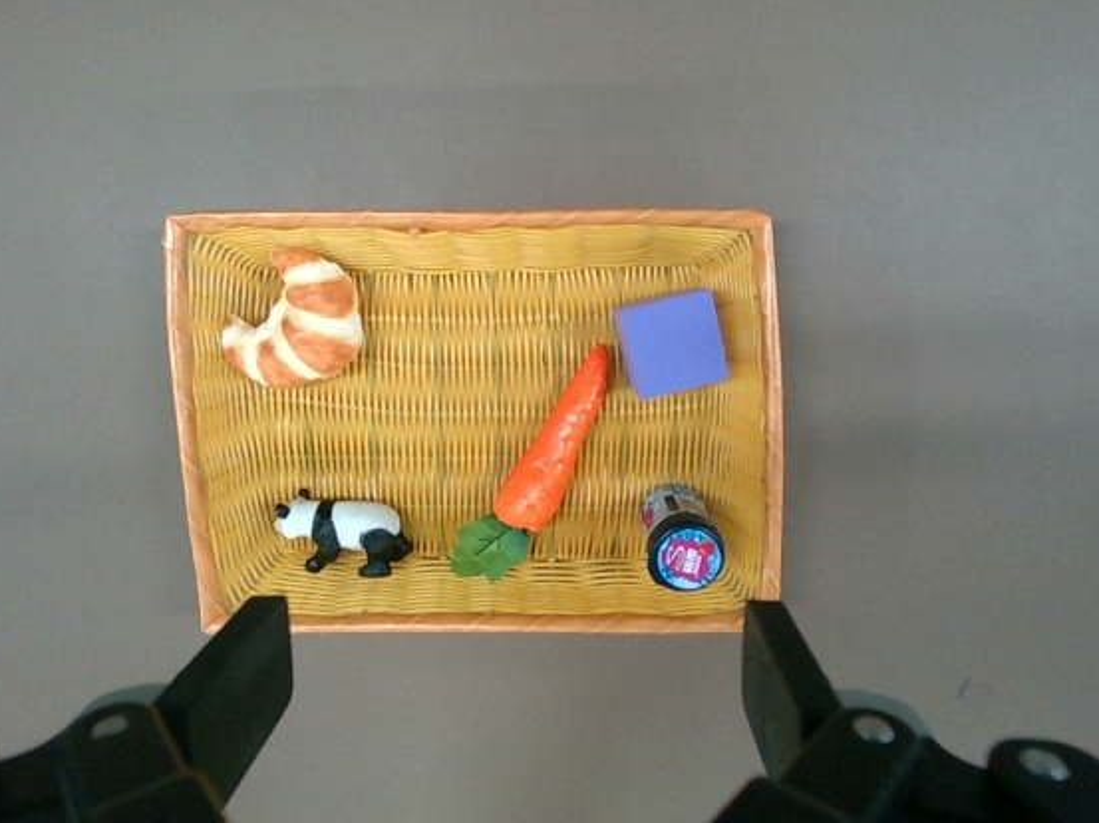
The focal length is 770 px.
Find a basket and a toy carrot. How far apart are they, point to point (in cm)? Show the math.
Basket: at (485, 305), depth ≈ 55.9 cm
Toy carrot: at (493, 543), depth ≈ 54.0 cm
Offset across the image ≈ 16.8 cm
Depth offset = 55.9 − 54.0 = 1.9 cm
Total distance = √(offset across the image² + depth offset²) = √(16.8² + 1.9²) = 16.9 cm
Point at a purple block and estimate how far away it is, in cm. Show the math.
Location: (670, 334)
Edges: (623, 355), (720, 333)
Span in the image = √((720 − 623)² + (355 − 333)²) = 99 px
Real span ≈ 6.4 cm
Depth = focal length × real span ÷ span in the image = 770 × 6.4 ÷ 99 = 49.8 cm
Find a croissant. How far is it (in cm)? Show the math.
Location: (309, 336)
Edges: (261, 385), (338, 267)
Span in the image = √((338 − 261)² + (385 − 267)²) = 141 px
Real span ≈ 9.7 cm
Depth = focal length × real span ÷ span in the image = 770 × 9.7 ÷ 141 = 53.0 cm
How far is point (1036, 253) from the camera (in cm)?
56.1
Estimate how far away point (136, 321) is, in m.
0.561
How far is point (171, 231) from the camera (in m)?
0.495
